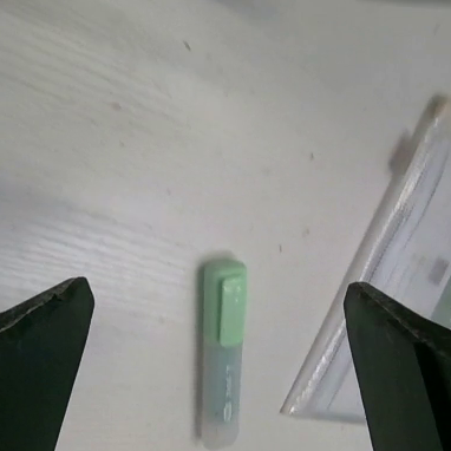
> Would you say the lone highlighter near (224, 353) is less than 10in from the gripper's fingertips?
Yes
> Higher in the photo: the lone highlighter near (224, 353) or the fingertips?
The fingertips
